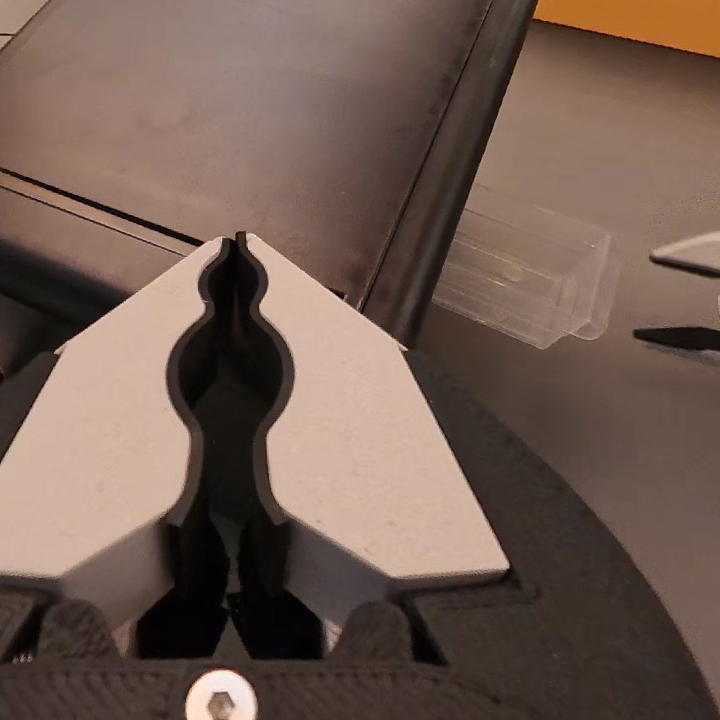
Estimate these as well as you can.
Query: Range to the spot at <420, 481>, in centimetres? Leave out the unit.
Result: 8.0
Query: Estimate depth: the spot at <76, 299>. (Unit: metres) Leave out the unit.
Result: 0.143
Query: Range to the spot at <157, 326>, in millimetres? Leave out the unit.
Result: 97
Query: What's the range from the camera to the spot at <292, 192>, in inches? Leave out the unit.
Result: 6.3
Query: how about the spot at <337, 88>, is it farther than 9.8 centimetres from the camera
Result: yes
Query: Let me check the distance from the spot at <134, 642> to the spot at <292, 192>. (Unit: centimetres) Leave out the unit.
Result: 24.4
